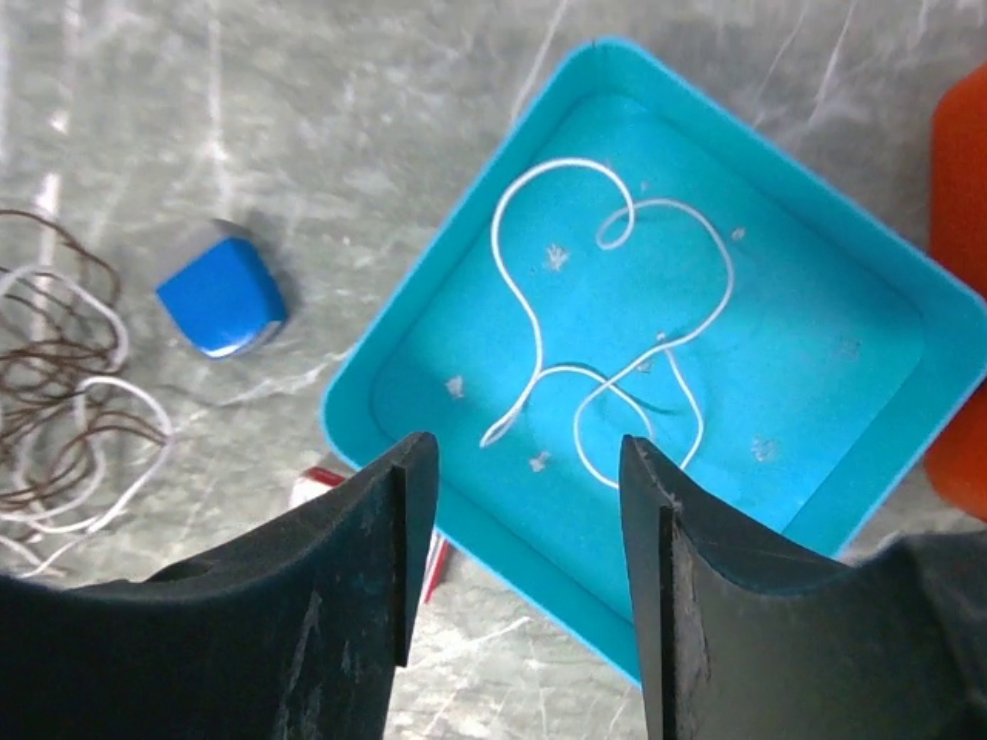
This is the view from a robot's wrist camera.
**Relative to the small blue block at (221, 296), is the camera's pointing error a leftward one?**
No.

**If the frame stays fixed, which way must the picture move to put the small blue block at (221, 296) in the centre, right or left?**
Right.

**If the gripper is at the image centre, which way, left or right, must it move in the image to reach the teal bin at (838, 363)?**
Right.

